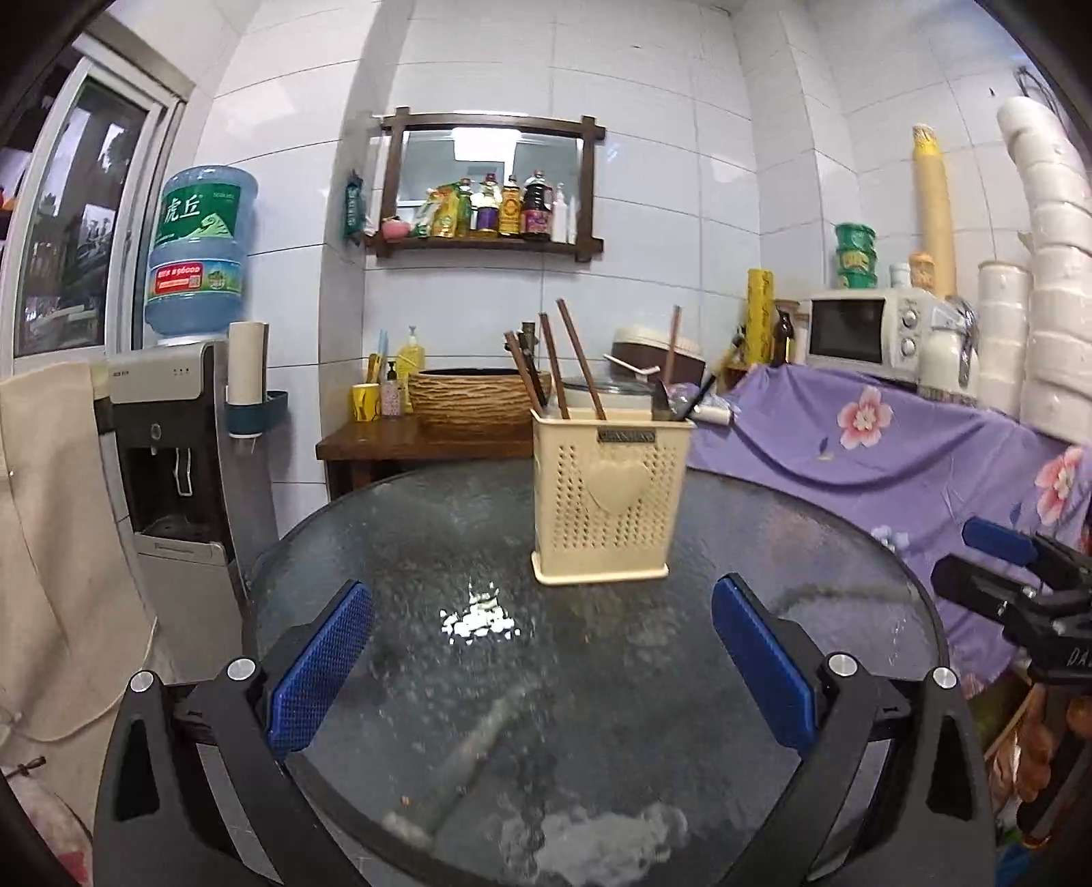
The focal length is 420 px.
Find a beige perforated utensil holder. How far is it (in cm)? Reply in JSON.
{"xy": [608, 482], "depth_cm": 35.5}
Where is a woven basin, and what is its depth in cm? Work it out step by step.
Position in the image: (449, 398)
Opposite edges: (469, 368), (469, 431)
Size in pixels = 431 - 368 = 63 px
Physical size ≈ 14.6 cm
Distance from the camera = focal length × physical size / size in pixels = 420 × 14.6 / 63 = 97.3 cm
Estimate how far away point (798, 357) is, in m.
1.145
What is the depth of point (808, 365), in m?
1.109
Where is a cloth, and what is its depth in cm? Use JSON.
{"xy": [904, 466], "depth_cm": 63.4}
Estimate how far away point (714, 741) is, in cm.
19.9
